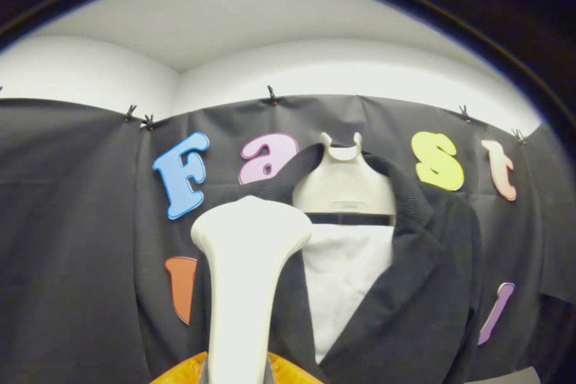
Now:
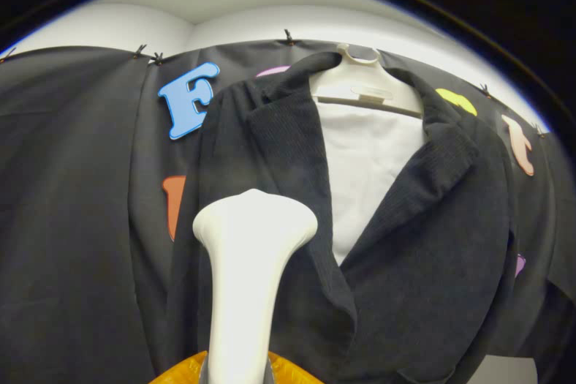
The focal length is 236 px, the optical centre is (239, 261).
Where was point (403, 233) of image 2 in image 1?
[368, 338]
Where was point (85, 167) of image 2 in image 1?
[91, 245]
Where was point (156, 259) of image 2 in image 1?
[163, 331]
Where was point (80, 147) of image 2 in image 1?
[84, 225]
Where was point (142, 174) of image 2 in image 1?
[145, 252]
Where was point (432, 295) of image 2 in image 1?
[394, 376]
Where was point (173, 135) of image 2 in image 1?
[171, 215]
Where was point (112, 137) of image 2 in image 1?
[113, 215]
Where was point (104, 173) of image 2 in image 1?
[109, 251]
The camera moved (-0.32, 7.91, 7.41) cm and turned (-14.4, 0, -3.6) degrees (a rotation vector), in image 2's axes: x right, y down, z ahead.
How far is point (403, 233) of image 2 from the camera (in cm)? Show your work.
Match in image 1: (368, 338)
Lens distortion: too large to triangulate
Depth by eye ≈ 17.2 cm
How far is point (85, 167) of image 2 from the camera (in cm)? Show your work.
Match in image 1: (91, 245)
Lens distortion: too large to triangulate
Depth by eye ≈ 56.0 cm
